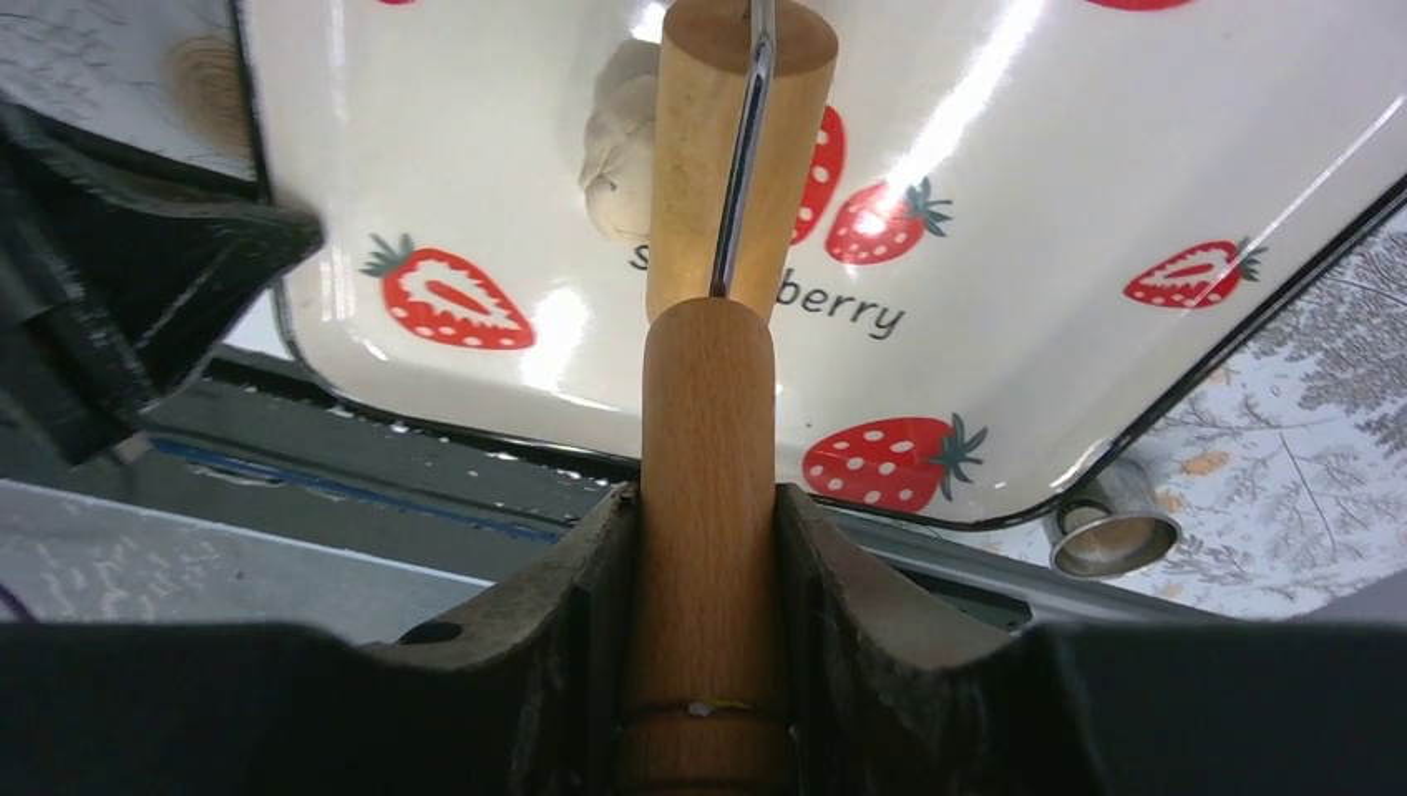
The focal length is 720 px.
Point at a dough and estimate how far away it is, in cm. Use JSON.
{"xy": [618, 166], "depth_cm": 20.5}
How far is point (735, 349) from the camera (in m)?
0.146
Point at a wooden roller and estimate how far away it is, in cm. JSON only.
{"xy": [705, 40], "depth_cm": 15.7}
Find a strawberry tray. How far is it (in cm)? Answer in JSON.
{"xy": [1100, 169], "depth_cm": 23.8}
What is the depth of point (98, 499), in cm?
37.4
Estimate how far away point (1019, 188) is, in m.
0.244
